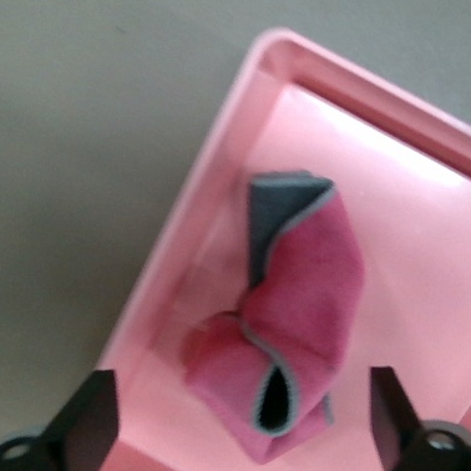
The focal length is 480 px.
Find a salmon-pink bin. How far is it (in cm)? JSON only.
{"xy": [193, 203], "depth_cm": 24.7}
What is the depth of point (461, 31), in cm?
30.1
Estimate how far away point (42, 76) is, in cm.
33.0
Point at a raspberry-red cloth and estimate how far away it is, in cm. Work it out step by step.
Location: (299, 315)
Edges: (238, 441), (312, 175)
Apparent size = sqrt((312 - 238)^2 + (441 - 175)^2) = 276 px
Actual size ≈ 17.9 cm
Distance from the camera = focal length * actual size / apparent size = 480 * 17.9 / 276 = 31.1 cm
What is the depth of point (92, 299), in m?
0.351
